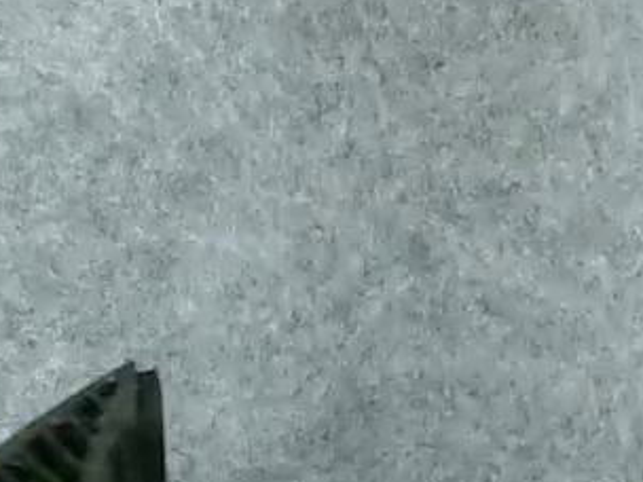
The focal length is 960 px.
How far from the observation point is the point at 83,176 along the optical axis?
0.232 meters

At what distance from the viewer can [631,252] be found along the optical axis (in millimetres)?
253

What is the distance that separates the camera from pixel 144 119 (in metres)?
0.236

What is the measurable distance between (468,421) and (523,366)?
2.0 cm

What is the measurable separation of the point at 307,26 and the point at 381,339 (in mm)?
80

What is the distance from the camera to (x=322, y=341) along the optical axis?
0.240 metres

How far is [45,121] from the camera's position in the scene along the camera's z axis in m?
0.231

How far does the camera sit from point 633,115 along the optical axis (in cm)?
25.4

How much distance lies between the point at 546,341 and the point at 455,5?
8.8 cm

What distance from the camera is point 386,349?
24.2 centimetres

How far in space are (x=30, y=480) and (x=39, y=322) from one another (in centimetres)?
12.9

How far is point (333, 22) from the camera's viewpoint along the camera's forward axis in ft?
0.794

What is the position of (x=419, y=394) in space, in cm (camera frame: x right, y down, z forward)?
(2.4, 3.8, 24.3)

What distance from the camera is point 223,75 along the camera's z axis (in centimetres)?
24.1

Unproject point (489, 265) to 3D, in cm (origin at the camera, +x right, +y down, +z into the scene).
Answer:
(4.2, 0.6, 24.8)

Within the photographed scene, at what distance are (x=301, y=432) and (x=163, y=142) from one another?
8.0 centimetres

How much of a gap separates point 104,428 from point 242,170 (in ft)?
0.434

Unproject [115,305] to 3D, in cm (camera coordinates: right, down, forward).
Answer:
(-5.0, 1.6, 23.1)
